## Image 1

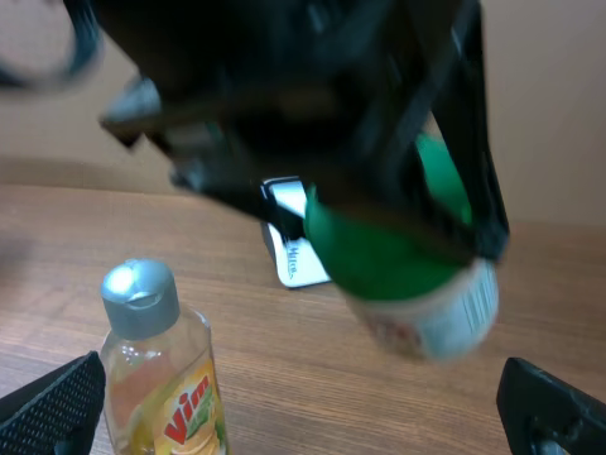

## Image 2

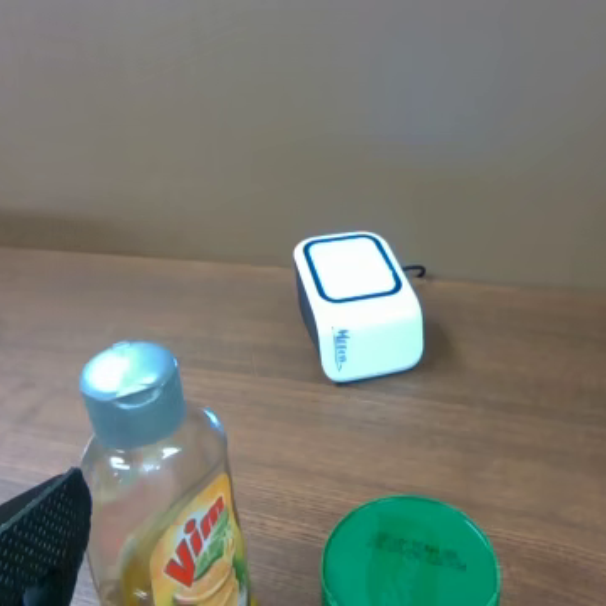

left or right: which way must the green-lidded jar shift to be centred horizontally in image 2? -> Left
